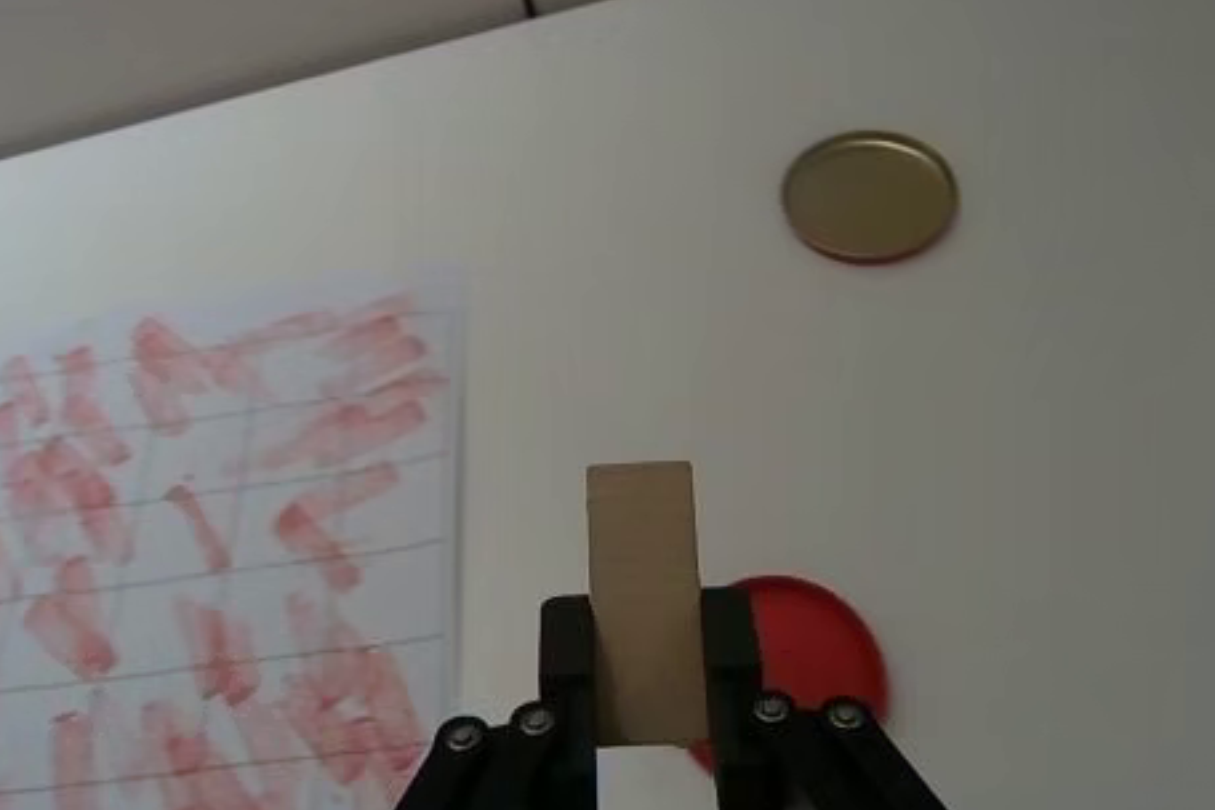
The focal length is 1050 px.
Taking its longest dimension, the stamp measures about 4.4 cm.
Ranking the stamp and the brass disc by depth, the farther comes out as the brass disc.
The segment joining the brass disc at (872, 198) and the stamp at (646, 592) has a length of 27.1 cm.
The stamp has a width of 1.7 cm.
